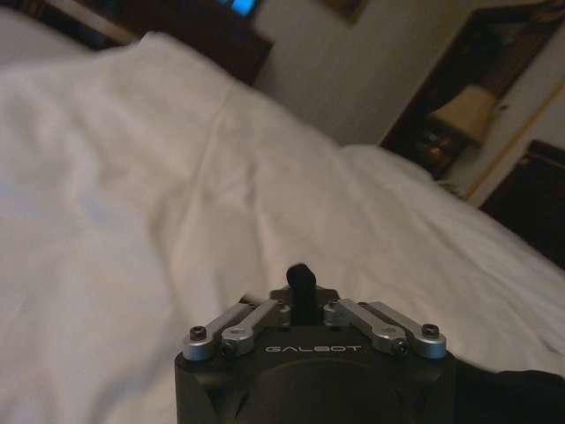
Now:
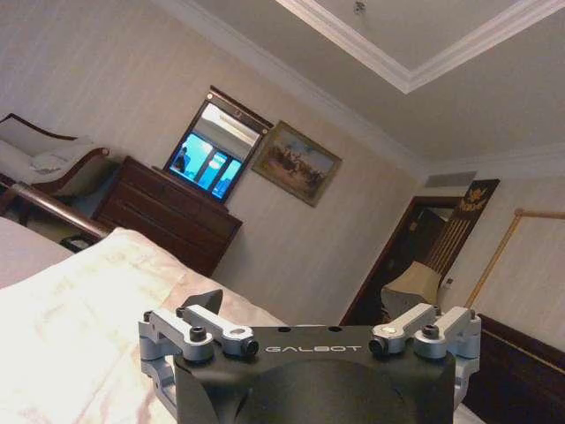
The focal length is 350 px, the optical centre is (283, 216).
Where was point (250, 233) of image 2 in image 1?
[282, 56]
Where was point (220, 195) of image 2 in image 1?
[245, 10]
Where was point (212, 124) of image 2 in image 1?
out of view
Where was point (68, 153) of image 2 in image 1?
out of view
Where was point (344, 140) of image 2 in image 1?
out of view
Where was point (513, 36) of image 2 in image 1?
out of view
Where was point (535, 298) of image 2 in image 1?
out of view
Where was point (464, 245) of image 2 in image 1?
[530, 65]
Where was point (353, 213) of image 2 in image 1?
[398, 33]
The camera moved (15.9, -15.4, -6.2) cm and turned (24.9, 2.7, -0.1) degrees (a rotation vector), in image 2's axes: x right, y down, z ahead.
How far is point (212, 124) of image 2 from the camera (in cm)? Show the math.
Match in image 1: out of view, so can't triangulate
Estimated depth ≈ 353.7 cm
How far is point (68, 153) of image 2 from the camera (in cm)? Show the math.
Match in image 1: out of view, so can't triangulate
Estimated depth ≈ 296.4 cm
